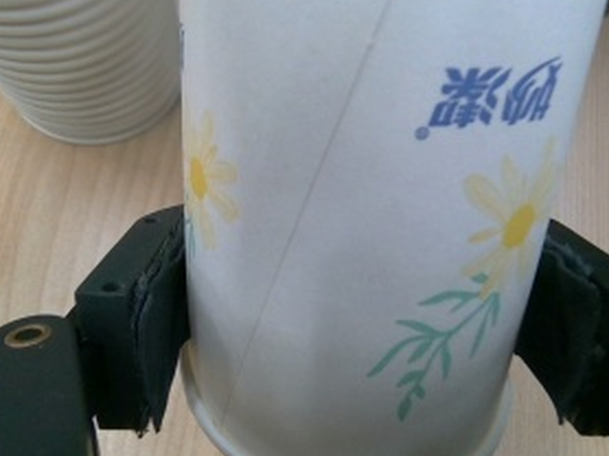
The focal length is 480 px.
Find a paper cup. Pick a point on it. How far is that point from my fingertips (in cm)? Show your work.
Where the fingertips would meet: pixel (334, 264), depth: about 11.4 cm
Paper cup: pixel (384, 84), depth: about 5.2 cm
Forward = object depth - fingertip depth = 5.2 - 11.4 = -6.2 cm
Right of the fingertips: about 0.0 cm
Down from the fingertips: about -2.4 cm
Distance = sqrt(forward^2 + right^2 + down^2) = sqrt((-6.2)^2 + 0.0^2 + (-2.4)^2) = 6.6 cm
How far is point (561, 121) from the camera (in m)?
0.060
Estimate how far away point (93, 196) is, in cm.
18.2
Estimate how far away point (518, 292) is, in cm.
7.2
